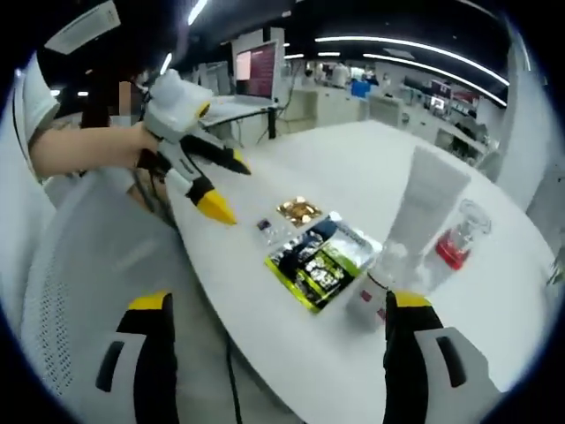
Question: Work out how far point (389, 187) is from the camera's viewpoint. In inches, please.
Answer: About 16.1 inches from the camera.

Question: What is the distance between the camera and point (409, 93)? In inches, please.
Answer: 115.3 inches.

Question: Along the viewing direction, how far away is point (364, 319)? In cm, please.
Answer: Estimated at 18.1 centimetres.

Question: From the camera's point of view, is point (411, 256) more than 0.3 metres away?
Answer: No.

